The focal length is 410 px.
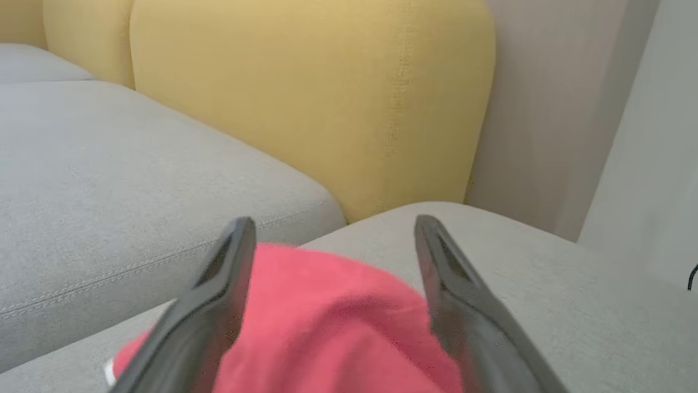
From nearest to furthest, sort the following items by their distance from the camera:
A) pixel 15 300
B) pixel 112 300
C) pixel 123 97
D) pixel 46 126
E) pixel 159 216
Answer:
pixel 15 300
pixel 112 300
pixel 159 216
pixel 46 126
pixel 123 97

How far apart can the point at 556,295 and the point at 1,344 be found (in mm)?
534

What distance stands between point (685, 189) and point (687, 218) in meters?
0.06

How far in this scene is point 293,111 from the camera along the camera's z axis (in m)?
0.78

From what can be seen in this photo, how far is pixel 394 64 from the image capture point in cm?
62.3

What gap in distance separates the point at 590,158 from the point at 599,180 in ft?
0.40

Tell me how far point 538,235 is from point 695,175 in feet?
1.52

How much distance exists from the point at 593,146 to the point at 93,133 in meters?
0.93

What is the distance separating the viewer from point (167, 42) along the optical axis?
1.10 metres

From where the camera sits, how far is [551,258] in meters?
0.48

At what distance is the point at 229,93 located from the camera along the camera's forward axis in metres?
0.92

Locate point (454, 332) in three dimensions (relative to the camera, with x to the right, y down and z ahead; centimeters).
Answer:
(2.1, 2.8, 8.3)

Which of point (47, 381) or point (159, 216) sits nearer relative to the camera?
point (47, 381)

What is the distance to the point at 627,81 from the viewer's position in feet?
2.52

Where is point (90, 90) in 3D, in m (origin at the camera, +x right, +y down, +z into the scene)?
(-0.710, -0.292, 1.085)

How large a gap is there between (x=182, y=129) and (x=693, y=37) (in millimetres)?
963

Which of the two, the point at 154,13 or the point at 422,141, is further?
the point at 154,13

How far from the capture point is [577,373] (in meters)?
0.32

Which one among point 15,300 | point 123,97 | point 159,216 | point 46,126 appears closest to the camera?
point 15,300

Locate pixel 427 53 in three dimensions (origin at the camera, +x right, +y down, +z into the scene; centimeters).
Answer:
(11.8, -21.7, 62.6)

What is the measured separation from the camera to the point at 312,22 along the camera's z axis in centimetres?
71.0

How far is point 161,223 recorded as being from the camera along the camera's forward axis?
49.8cm

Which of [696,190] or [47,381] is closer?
[47,381]
